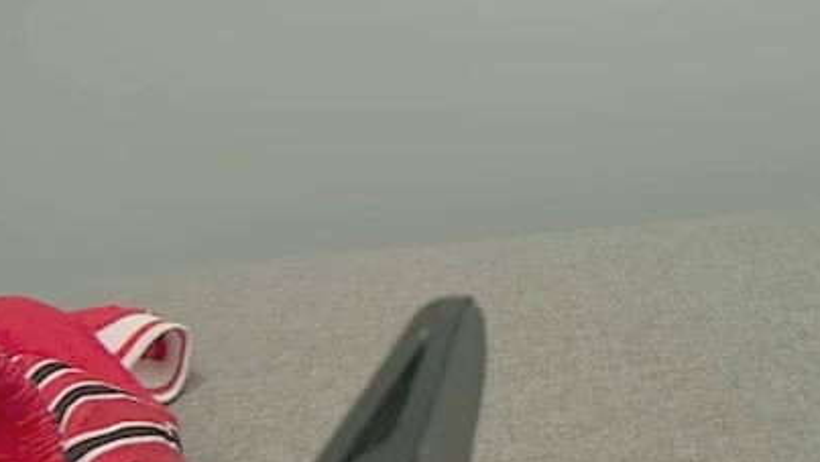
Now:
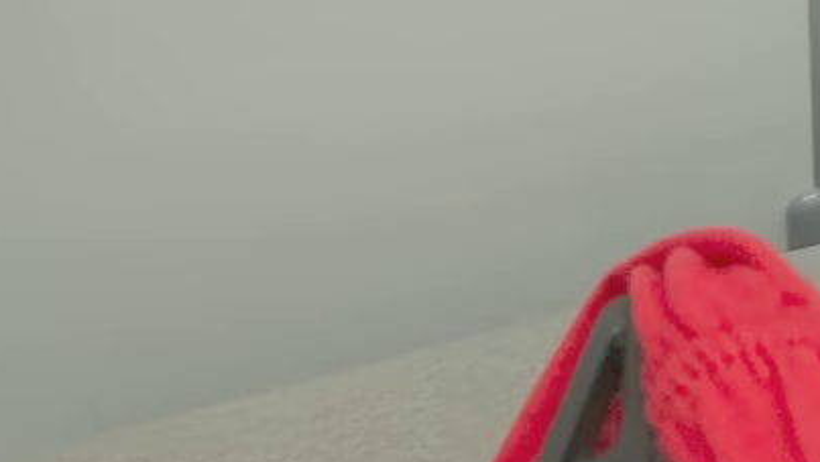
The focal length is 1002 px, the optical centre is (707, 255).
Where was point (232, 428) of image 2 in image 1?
[387, 261]
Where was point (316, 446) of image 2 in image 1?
[469, 280]
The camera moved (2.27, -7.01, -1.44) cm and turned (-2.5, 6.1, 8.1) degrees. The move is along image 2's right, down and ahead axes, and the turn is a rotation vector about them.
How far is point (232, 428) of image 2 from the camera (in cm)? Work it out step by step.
In image 1: (387, 261)
Lens distortion: small
Corrected for the turn = (387, 261) rotated by (2.5, -6.1, -8.1) degrees = (266, 271)
Shift in y = 271 - 428 = -157 px
Pixels from centre = 271 - 255 = 16 px
Depth = (focal length · move down - pixels from centre · move ahead) / shift = (1002 · (-7.01) - 16 · (-1.44)) / (-157) = (-7024.02 - (-23.04)) / (-157) = -7000.98 / (-157) = 44.6 cm
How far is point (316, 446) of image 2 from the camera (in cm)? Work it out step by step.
In image 1: (469, 280)
Lens distortion: small
Corrected for the turn = (469, 280) rotated by (2.5, -6.1, -8.1) degrees = (357, 278)
Shift in y = 278 - 446 = -168 px
Pixels from centre = 278 - 255 = 23 px
Depth = (focal length · move down - pixels from centre · move ahead) / shift = (1002 · (-7.01) - 23 · (-1.44)) / (-168) = (-7024.02 - (-33.12)) / (-168) = -6990.9 / (-168) = 41.6 cm
